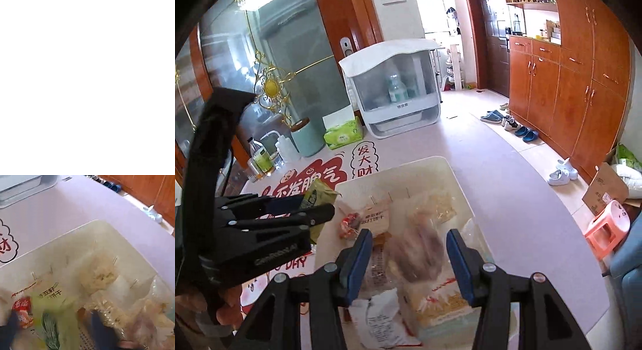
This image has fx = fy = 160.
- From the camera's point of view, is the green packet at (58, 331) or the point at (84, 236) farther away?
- The point at (84, 236) sits farther back.
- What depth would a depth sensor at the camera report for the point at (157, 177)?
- I'd say 143.1 centimeters.
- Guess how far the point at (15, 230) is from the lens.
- 37.5 centimeters.
